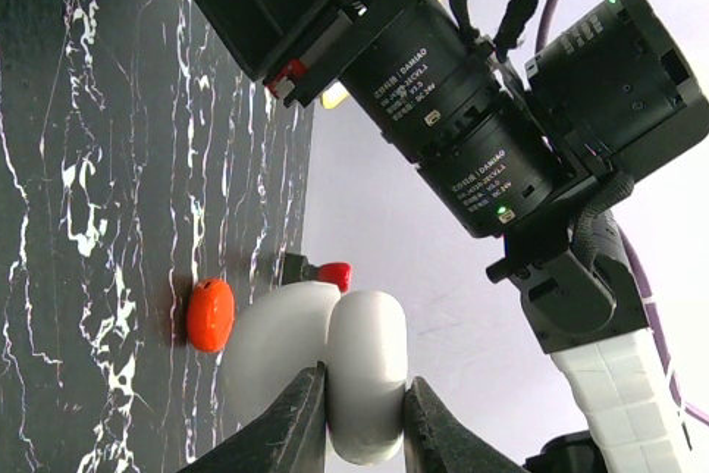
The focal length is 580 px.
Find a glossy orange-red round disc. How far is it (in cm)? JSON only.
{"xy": [210, 315], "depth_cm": 36.6}
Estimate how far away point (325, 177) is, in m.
0.784
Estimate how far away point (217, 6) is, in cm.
25.1
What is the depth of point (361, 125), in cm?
76.5
